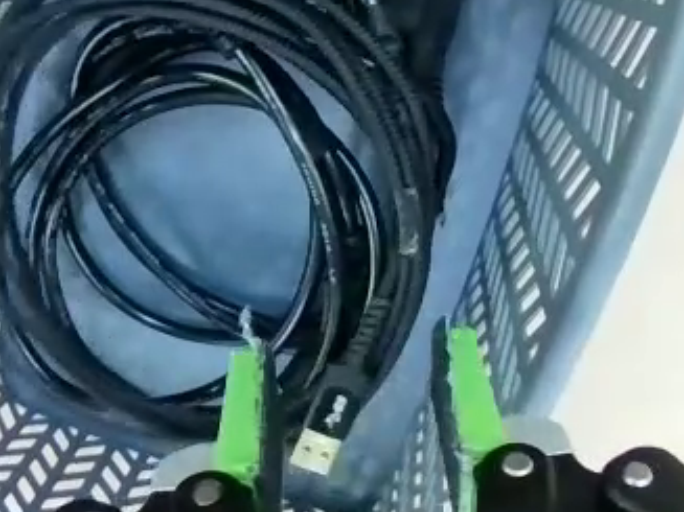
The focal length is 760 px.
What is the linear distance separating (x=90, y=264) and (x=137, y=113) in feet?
0.260

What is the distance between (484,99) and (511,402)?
0.124 m

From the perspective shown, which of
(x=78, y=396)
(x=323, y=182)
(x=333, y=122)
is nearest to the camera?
(x=323, y=182)

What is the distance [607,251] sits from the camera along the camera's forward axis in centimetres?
16.0

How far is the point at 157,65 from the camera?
0.262 metres

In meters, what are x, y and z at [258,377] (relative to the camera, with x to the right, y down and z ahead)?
(-0.015, 0.022, 0.137)

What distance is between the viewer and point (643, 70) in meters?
0.153

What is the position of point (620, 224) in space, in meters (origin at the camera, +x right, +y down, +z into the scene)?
(0.060, -0.006, 0.156)

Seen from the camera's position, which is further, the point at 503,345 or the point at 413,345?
the point at 413,345

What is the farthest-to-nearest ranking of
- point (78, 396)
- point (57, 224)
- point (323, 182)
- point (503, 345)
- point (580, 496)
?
point (78, 396) > point (57, 224) > point (323, 182) > point (503, 345) > point (580, 496)

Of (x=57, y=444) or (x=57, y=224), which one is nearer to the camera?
(x=57, y=224)

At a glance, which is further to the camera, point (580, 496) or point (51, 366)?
point (51, 366)

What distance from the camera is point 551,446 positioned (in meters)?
0.112

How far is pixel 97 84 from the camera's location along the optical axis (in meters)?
0.270

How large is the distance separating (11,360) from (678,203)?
315mm

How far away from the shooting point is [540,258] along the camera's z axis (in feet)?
0.666

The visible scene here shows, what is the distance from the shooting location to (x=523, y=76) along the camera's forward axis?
0.265 metres

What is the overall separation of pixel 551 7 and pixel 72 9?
0.164 m

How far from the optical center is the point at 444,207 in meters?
0.290

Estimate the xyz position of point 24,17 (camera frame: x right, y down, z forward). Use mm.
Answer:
(-106, -81, 231)

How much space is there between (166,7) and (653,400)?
259 millimetres

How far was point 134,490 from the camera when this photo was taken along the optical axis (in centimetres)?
34.4

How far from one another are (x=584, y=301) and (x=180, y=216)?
18.9 centimetres
